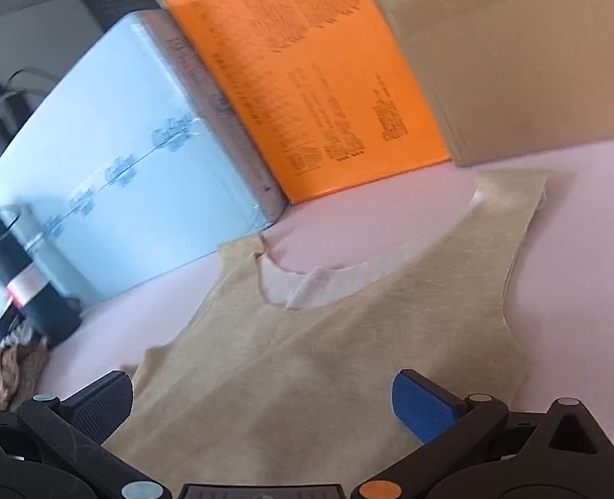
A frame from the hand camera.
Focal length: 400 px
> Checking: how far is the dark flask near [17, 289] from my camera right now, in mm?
464 mm.
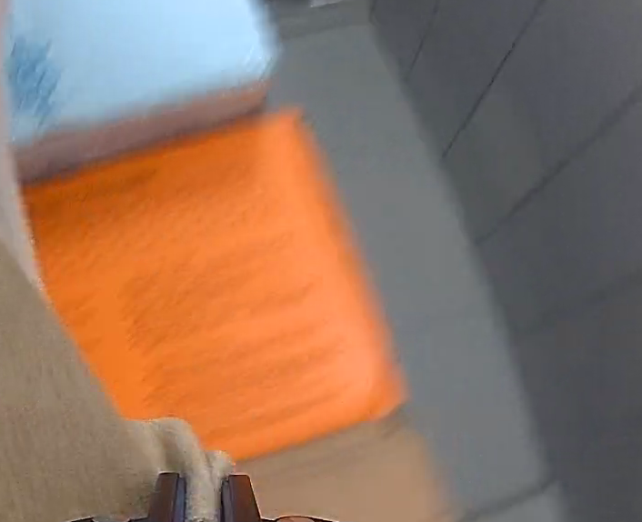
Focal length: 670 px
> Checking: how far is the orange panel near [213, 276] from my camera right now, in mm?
367 mm.
